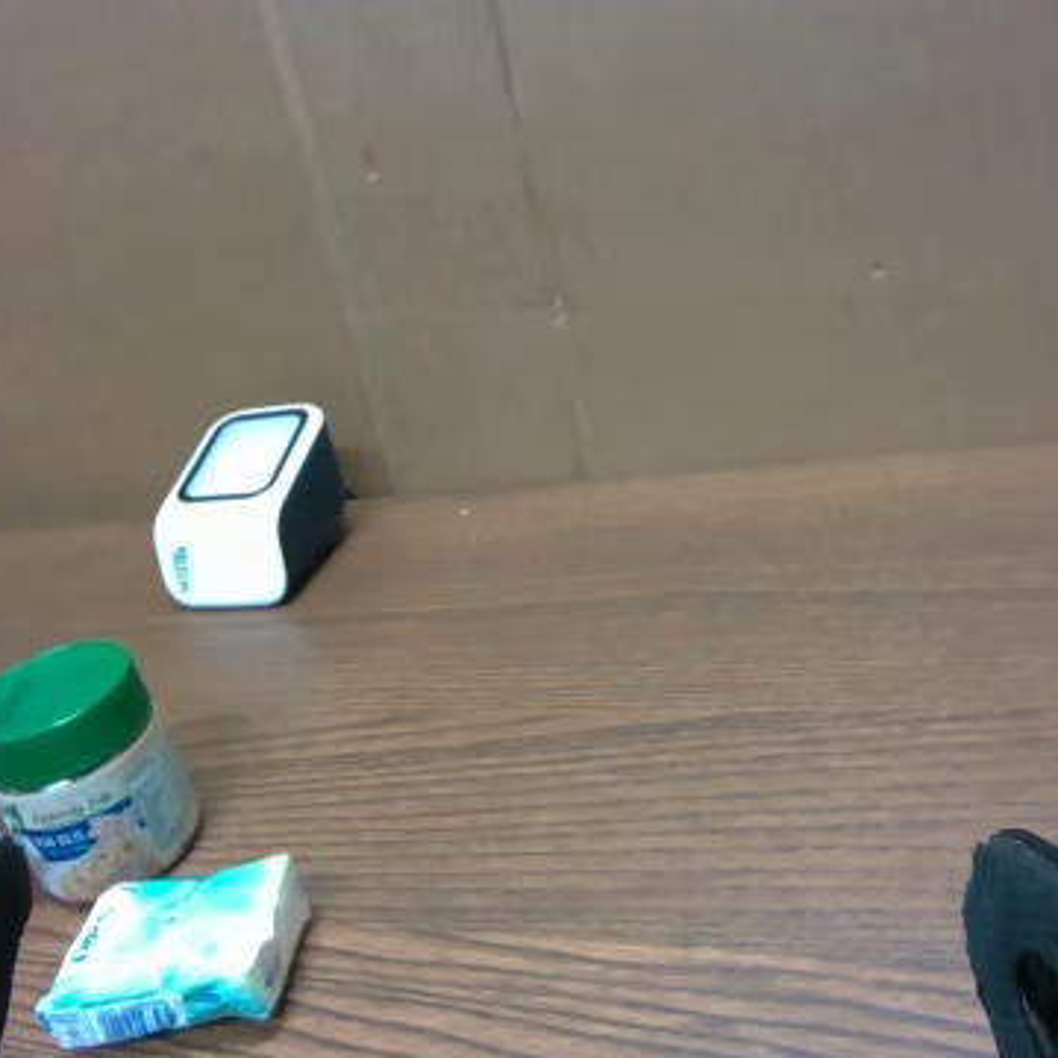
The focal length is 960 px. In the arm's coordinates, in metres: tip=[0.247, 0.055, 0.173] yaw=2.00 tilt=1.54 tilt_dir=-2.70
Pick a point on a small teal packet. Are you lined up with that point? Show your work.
Small teal packet: at (180, 956)
Spot straight below the gripper: below the picture
Gap right in the picture ~ -0.142 m
Gap up in the picture ~ 0.140 m
Picture right, in the arm's axes = (cos(yaw), sin(yaw)) = (cos(2.00), sin(2.00)) = (-0.416, 0.909)
Picture up, in the arm's axes = (-sin(yaw), cos(yaw)) = (-0.909, -0.416)
Move = gap right * picture right + gap up * picture up = -0.142 * (-0.416, 0.909) + 0.140 * (-0.909, -0.416) = (-0.068, -0.187) m
Target = tip + move = (0.247, 0.055) + (-0.068, -0.187) = (0.179, -0.132) m
Length of the move = sqrt((-0.068)**2 + (-0.187)**2) = 0.199 m
Lined up (within 0.02 m)? 0.199 >= 0.02, so no
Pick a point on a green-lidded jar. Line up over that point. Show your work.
Green-lidded jar: at (69, 745)
Spot straight below the gripper: below the picture
Gap right in the picture ~ -0.190 m
Gap up in the picture ~ 0.202 m
Picture right, in the arm's axes = (cos(yaw), sin(yaw)) = (cos(2.00), sin(2.00)) = (-0.416, 0.909)
Picture up, in the arm's axes = (-sin(yaw), cos(yaw)) = (-0.909, -0.416)
Move = gap right * picture right + gap up * picture up = -0.190 * (-0.416, 0.909) + 0.202 * (-0.909, -0.416) = (-0.105, -0.257) m
Target = tip + move = (0.247, 0.055) + (-0.105, -0.257) = (0.142, -0.202) m
Length of the move = sqrt((-0.105)**2 + (-0.257)**2) = 0.278 m
Lined up to begin with (within 0.02 m)? 0.278 >= 0.02, so no
